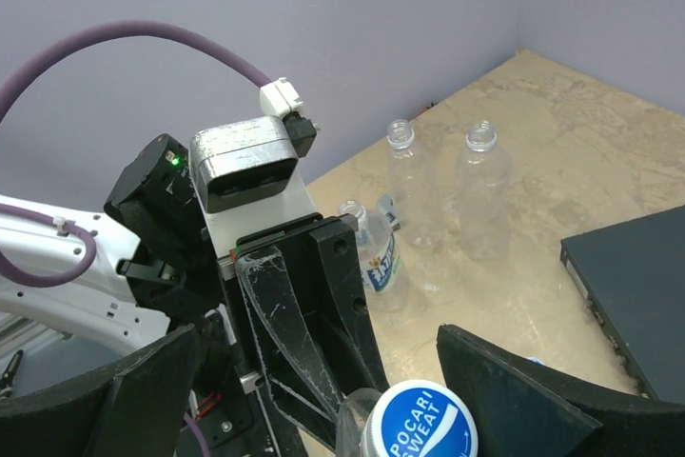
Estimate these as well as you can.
If the only one of the blue-and-white bottle cap near (x=421, y=426) and the labelled bottle near (x=483, y=173) left unmoved is the one nearest the lens, is the blue-and-white bottle cap near (x=421, y=426) left unmoved?
yes

Treating the picture as a map oriented with south at the top, which is further south: the labelled bottle near (x=483, y=173) or the blue-and-white bottle cap near (x=421, y=426)?
the labelled bottle

If I tell someone to run a cable straight from the camera to one object, which needs less cable, the blue-and-white bottle cap near (x=421, y=426) or the labelled bottle near (x=483, y=173)?
the blue-and-white bottle cap

